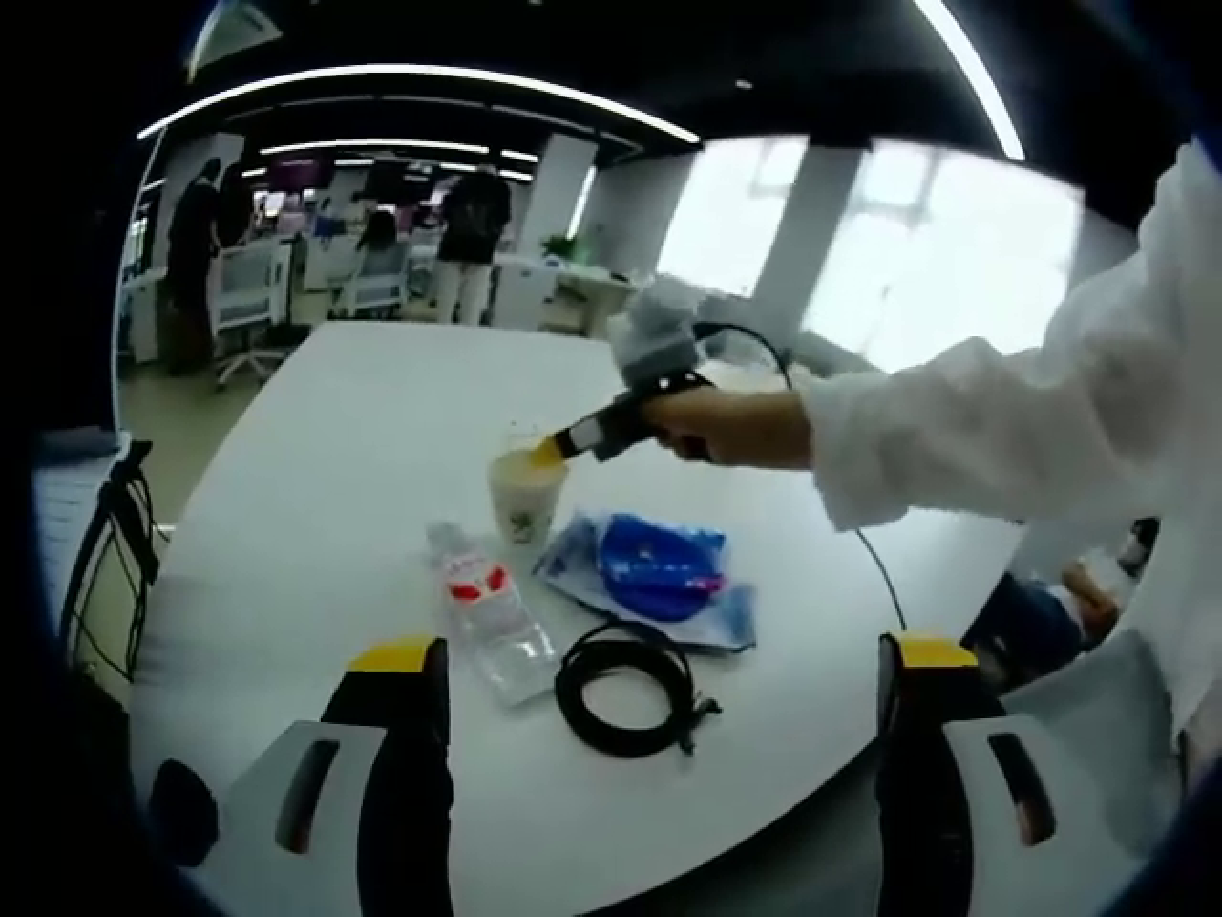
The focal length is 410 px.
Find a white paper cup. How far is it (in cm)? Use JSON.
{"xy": [524, 488], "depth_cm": 33.3}
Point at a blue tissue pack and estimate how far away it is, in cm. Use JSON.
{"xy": [634, 568], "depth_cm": 39.4}
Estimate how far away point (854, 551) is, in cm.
59.0
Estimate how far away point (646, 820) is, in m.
0.20
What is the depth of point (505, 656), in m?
0.26
